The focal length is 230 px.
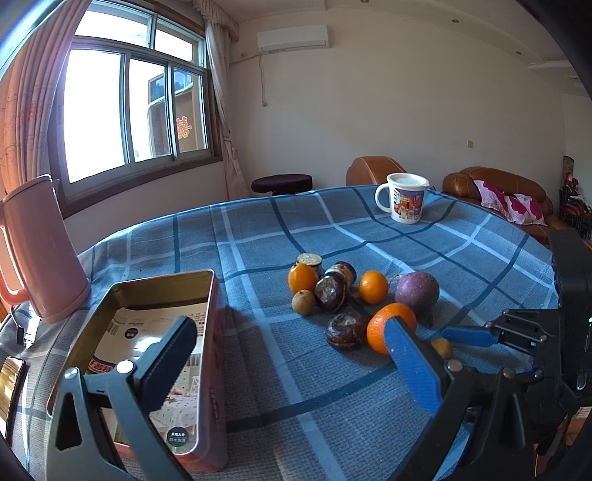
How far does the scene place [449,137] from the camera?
1.888 meters

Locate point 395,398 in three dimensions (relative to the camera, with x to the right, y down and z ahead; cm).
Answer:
(8.2, 11.2, 13.4)

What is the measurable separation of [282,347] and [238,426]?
0.084m

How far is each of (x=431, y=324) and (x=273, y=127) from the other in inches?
100.09

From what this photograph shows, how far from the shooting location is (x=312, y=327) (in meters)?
0.218

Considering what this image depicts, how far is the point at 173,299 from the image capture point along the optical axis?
0.250 metres

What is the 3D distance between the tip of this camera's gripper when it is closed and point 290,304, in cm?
12.5

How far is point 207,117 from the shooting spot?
1884 millimetres

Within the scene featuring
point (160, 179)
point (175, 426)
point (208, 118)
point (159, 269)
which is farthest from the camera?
point (208, 118)

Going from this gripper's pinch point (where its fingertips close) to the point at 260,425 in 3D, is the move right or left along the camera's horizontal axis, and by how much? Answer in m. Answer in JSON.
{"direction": "left", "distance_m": 0.021}

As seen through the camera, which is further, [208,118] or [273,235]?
[208,118]

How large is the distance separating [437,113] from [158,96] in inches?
110.10

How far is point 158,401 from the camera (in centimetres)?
6.3

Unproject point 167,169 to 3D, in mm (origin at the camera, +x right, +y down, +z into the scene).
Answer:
(-894, -612, 1405)

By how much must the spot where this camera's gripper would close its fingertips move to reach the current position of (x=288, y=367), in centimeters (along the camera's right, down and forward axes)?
(-0.1, 6.2, 4.4)

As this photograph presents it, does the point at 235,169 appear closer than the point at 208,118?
No

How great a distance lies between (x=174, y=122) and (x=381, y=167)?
1.620m

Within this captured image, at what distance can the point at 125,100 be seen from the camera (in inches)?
35.65

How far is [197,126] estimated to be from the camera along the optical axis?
74.58 inches

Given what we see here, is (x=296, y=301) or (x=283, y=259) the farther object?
(x=283, y=259)

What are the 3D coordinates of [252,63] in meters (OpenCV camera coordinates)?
(-0.423, -2.177, 1.886)

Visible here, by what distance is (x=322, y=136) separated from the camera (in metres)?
2.211

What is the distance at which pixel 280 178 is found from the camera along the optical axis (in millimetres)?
2193

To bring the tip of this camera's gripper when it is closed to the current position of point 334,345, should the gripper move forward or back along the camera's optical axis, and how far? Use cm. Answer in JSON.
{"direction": "forward", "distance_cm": 5.3}

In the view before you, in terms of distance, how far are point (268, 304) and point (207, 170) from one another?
6.759 ft

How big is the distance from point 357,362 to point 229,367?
0.112m

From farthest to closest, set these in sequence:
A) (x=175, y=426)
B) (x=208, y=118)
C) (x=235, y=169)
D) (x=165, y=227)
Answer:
1. (x=235, y=169)
2. (x=208, y=118)
3. (x=165, y=227)
4. (x=175, y=426)
